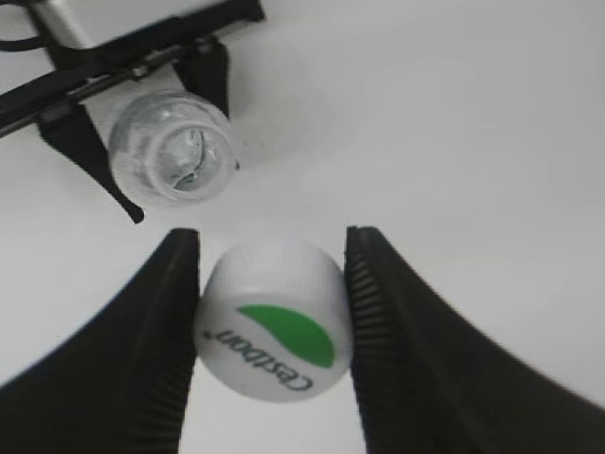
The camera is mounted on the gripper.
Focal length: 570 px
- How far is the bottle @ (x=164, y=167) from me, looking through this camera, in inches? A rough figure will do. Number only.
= 10
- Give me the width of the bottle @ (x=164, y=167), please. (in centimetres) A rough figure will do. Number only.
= 6
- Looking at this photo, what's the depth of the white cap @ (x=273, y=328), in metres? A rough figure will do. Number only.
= 0.10
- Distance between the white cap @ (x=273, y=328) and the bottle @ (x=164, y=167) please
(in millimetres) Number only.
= 170
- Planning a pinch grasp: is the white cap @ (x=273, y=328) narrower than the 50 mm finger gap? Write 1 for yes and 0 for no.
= 1
